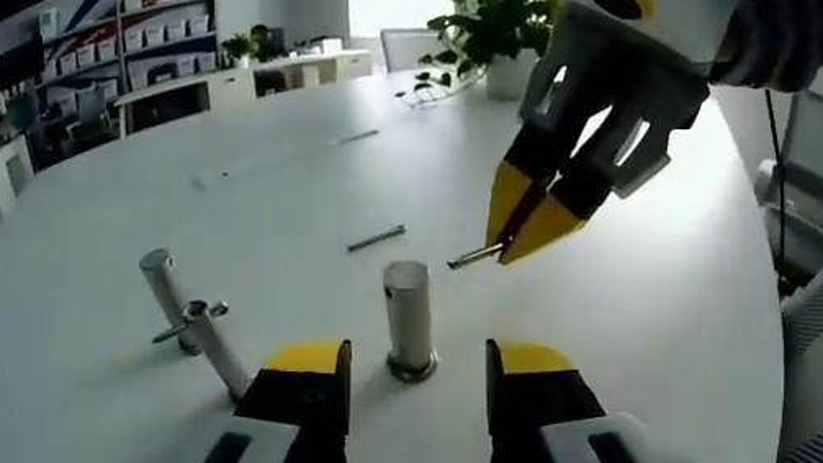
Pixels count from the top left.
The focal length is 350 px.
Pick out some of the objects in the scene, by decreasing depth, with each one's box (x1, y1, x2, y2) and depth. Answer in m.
1. green potted plant: [221, 33, 260, 67], 2.681 m
2. white desk: [115, 51, 371, 137], 2.385 m
3. gray mesh chair: [381, 28, 447, 72], 1.628 m
4. metal cylinder: [383, 260, 438, 383], 0.153 m
5. metal cylinder: [139, 249, 200, 355], 0.141 m
6. metal cylinder: [185, 301, 250, 402], 0.117 m

